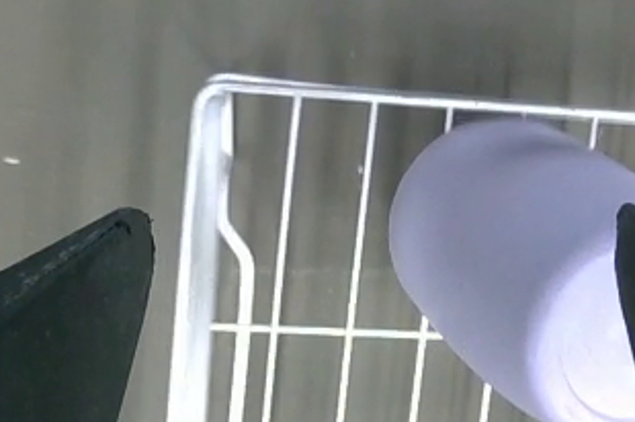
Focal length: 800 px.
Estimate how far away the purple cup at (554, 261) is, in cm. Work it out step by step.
Physical size: about 6.4 cm
Endpoints: (488, 380), (611, 160)
Size in pixels = sqrt((611 - 488)^2 + (380 - 160)^2) = 252 px
Distance = focal length * physical size / size in pixels = 800 * 6.4 / 252 = 20.3 cm
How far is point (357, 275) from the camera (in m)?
0.317
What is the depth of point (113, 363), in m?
0.129
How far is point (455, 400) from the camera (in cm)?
33.1
